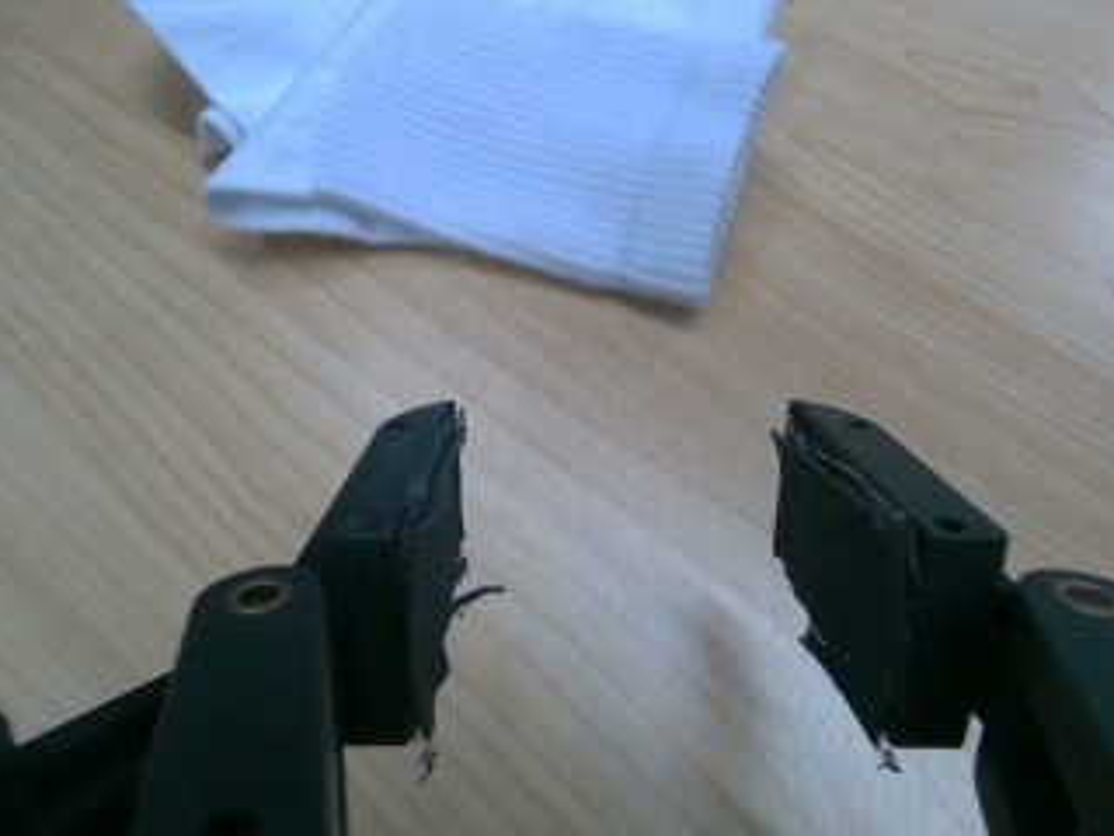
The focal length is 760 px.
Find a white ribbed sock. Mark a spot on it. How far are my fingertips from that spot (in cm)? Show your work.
Where the fingertips would meet: pixel (615, 461), depth ≈ 11.2 cm
White ribbed sock: pixel (523, 130), depth ≈ 19.1 cm
Ahead = object depth - fingertip depth = 19.1 - 11.2 = 7.9 cm
Right of the fingertips ≈ -1.7 cm
Down from the fingertips ≈ -7.9 cm
Straight-line distance = √(ahead² + right² + down²) = √(7.9² + (-1.7)² + (-7.9)²) = 11.3 cm
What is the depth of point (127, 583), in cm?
15.7
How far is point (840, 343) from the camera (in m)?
0.17
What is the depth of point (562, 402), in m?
0.17
